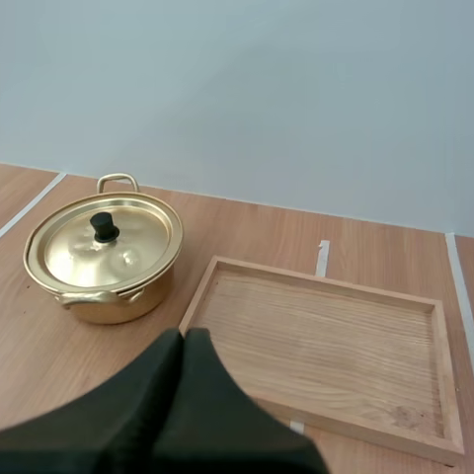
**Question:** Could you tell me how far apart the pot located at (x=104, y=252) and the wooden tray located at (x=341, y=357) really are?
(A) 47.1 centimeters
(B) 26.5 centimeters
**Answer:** B

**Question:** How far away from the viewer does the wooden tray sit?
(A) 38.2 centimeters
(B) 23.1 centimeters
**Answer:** A

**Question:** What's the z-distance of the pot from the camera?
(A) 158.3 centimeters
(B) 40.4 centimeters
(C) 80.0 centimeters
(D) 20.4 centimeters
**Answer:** B

